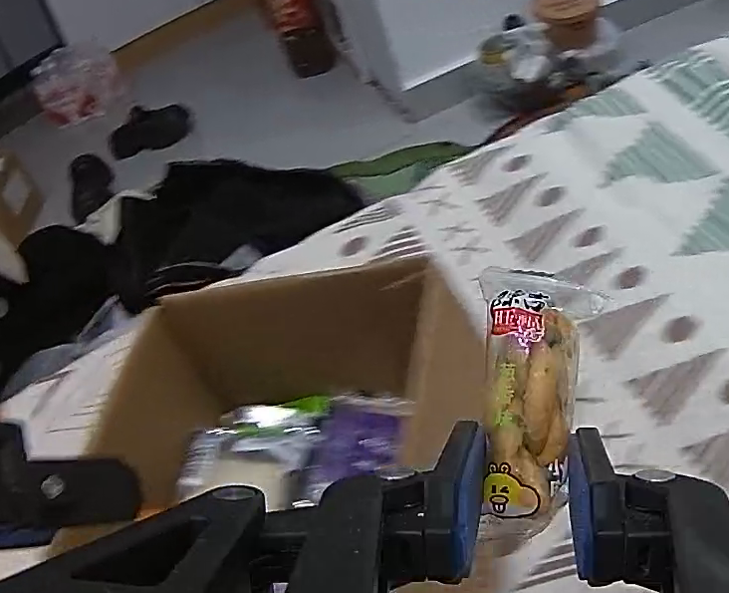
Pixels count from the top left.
**Out of the surface at (451, 137) and the surface at (379, 448), which one is the farther away?**
The surface at (451, 137).

**From the camera, how far is the surface at (416, 178)? (in inches) Roughly is fine.**
Approx. 54 in.

**Is the surface at (370, 45) nearer to the camera than the surface at (349, 429), or the other way round?**
The surface at (349, 429).

**how far away is the surface at (152, 495) from the camera in this shot
(in inches) Roughly is fine.**
Approx. 13 in.

